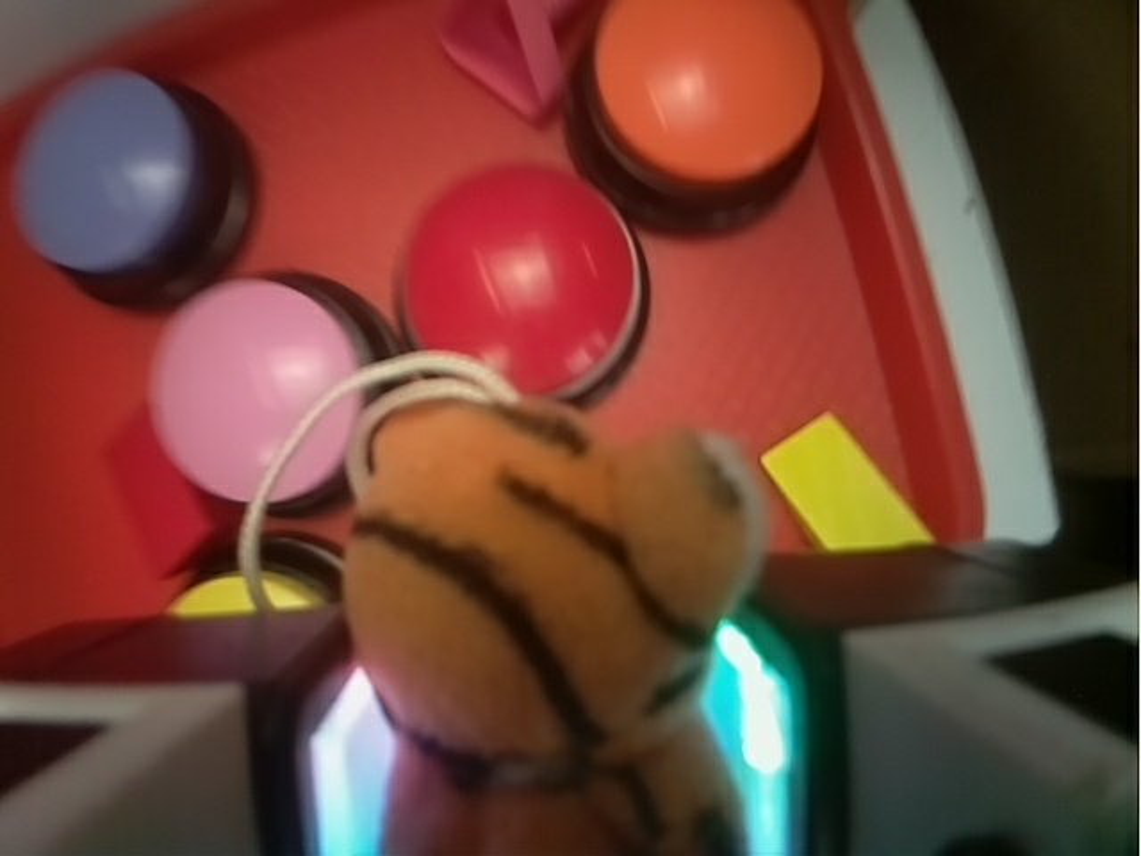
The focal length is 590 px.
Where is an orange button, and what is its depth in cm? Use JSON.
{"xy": [706, 81], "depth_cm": 16.9}
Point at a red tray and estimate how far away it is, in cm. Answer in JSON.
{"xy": [794, 316], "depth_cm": 20.7}
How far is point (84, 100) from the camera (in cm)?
18.5
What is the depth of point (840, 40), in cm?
18.4
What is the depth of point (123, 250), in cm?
18.9
